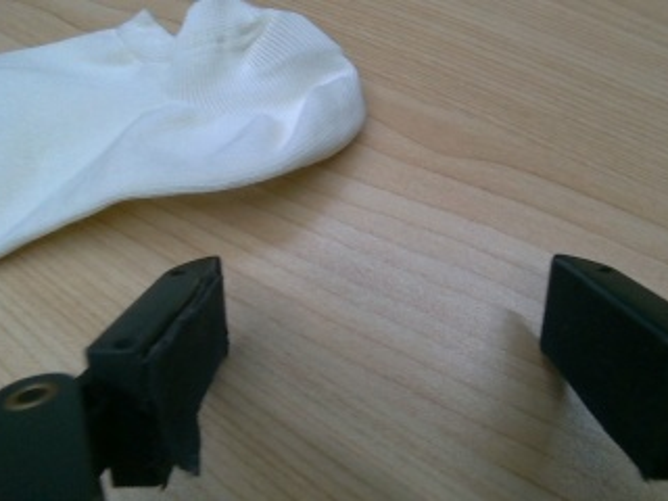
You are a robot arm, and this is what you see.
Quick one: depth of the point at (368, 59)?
6.0in
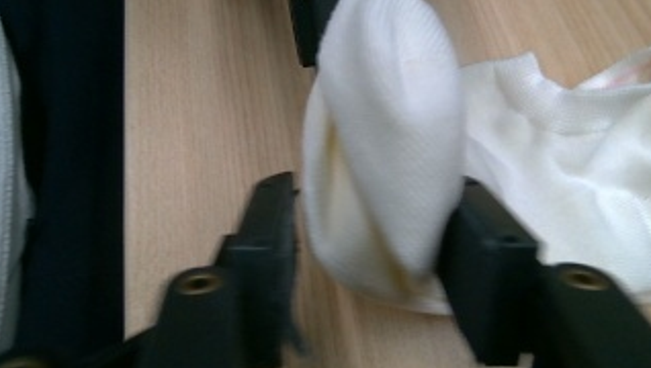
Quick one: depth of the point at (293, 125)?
6.0in
